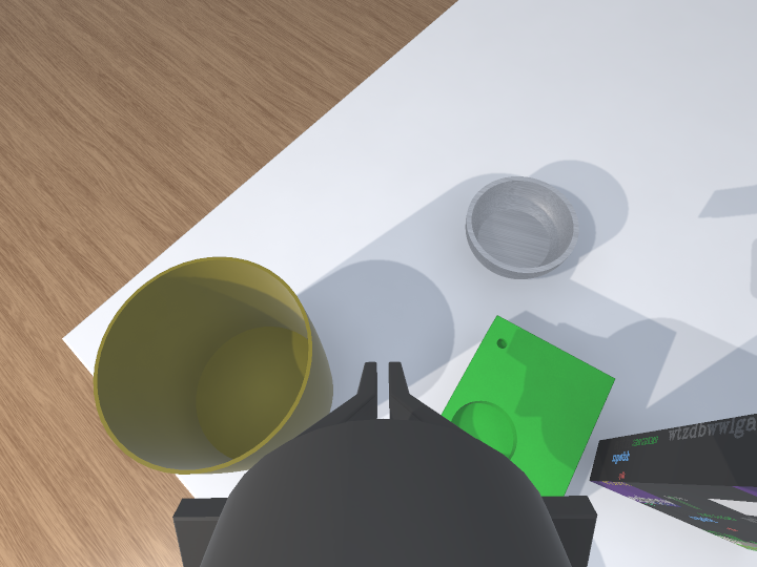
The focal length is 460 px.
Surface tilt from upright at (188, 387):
5°
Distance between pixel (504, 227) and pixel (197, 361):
228 mm
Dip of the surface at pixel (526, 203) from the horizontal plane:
62°
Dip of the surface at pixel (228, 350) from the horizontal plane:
0°
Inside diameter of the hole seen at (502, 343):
6 mm
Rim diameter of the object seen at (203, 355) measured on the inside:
95 mm
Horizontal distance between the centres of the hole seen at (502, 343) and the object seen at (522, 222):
87 mm
